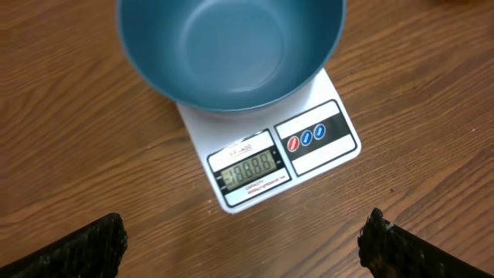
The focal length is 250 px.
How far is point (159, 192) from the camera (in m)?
0.262
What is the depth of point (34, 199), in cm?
26.5
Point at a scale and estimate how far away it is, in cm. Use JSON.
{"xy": [268, 147], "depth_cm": 24.7}
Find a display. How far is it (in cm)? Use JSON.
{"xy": [256, 166], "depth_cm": 24.7}
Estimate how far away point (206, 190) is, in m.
0.261
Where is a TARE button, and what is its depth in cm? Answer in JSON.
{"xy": [306, 137], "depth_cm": 24.8}
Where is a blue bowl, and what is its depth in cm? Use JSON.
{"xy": [227, 54], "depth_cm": 24.2}
